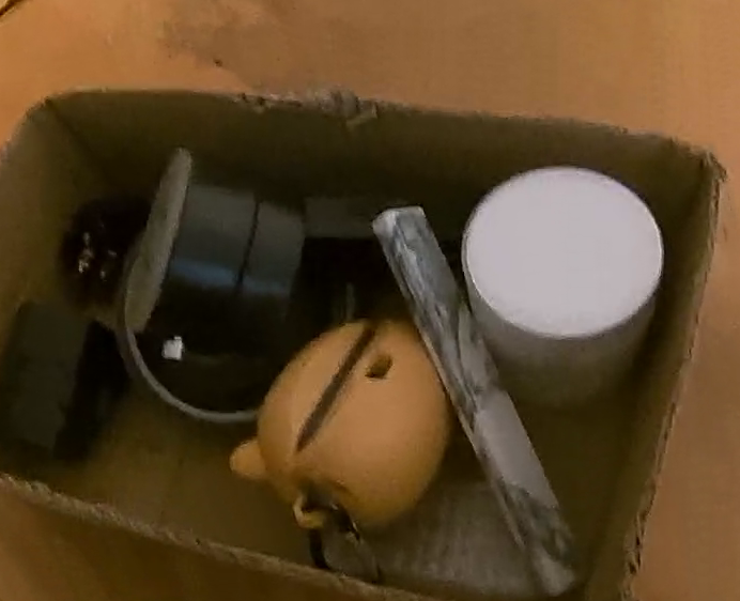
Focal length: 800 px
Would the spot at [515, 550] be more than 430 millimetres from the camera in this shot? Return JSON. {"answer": false}
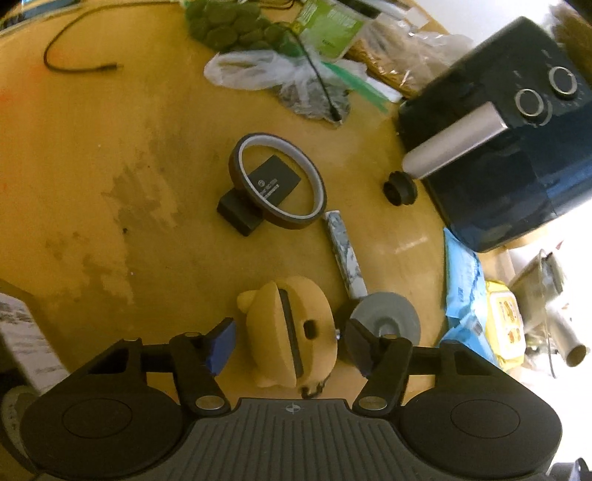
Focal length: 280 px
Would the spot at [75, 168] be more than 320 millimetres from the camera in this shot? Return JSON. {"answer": false}
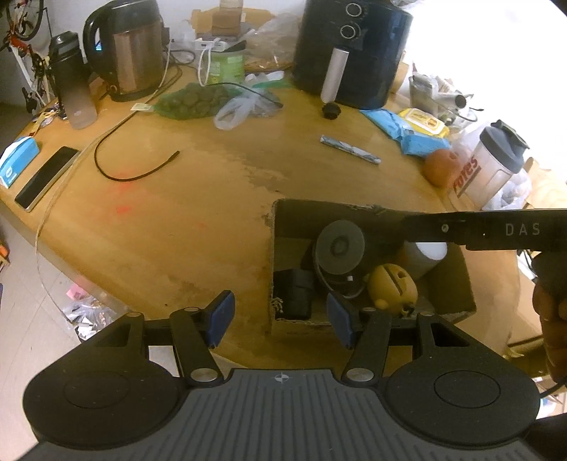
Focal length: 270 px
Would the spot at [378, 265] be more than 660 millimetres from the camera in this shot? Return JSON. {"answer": false}
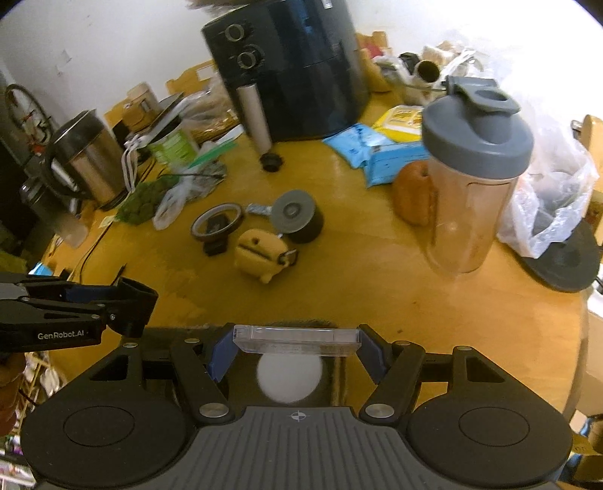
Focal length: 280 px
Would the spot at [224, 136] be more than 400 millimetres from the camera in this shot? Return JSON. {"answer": true}
